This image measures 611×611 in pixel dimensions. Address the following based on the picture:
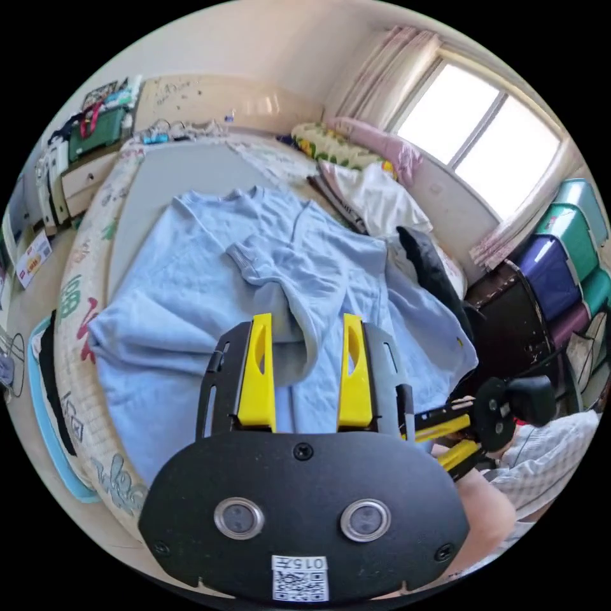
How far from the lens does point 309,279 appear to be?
282mm

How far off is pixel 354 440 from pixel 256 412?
0.038 metres

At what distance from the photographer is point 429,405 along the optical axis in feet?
0.829

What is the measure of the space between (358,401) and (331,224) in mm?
451

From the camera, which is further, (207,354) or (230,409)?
(207,354)

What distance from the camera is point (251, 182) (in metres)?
0.465

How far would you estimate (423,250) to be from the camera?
378 mm

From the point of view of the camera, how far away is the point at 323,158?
1.027 m

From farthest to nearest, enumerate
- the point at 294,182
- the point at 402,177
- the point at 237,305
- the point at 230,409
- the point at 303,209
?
the point at 402,177
the point at 294,182
the point at 303,209
the point at 237,305
the point at 230,409

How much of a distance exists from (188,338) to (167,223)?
0.251 m

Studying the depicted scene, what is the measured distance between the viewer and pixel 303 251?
327 millimetres

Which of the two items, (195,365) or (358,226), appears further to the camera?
(358,226)

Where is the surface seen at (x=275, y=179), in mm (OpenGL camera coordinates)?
(-127, 495, -552)

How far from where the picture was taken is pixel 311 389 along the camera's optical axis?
204 mm

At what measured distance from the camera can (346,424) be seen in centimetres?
6.0

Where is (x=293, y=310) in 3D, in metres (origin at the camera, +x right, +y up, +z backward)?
(-0.016, 0.001, -0.189)

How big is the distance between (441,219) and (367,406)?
179.2 centimetres

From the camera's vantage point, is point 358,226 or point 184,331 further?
point 358,226

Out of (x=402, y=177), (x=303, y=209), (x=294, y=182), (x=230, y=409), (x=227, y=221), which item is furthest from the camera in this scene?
(x=402, y=177)

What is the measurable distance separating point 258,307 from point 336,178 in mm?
593

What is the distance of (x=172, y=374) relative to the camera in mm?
152

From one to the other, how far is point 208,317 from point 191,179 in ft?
1.633

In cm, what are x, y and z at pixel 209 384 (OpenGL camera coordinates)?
(-4.6, -3.3, -7.1)
